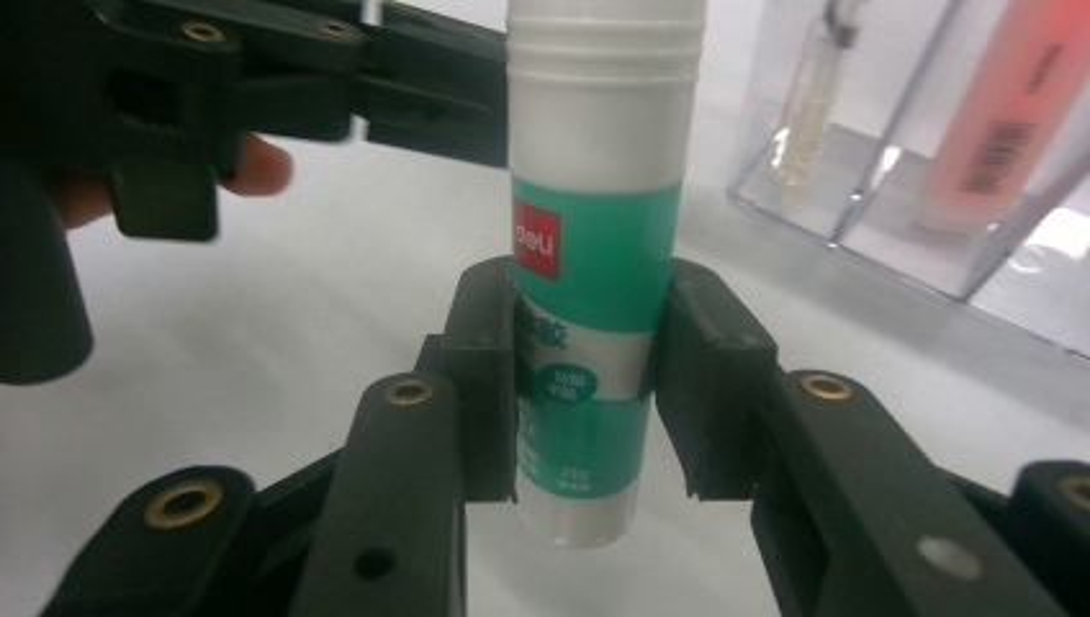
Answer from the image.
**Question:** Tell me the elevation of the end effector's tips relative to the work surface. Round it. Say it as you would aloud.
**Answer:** six centimetres

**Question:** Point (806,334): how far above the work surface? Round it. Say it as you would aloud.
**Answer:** zero centimetres

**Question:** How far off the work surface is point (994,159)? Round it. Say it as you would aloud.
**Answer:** three centimetres

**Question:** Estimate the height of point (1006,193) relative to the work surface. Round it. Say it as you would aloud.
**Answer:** three centimetres

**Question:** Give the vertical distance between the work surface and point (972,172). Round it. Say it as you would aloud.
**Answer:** three centimetres

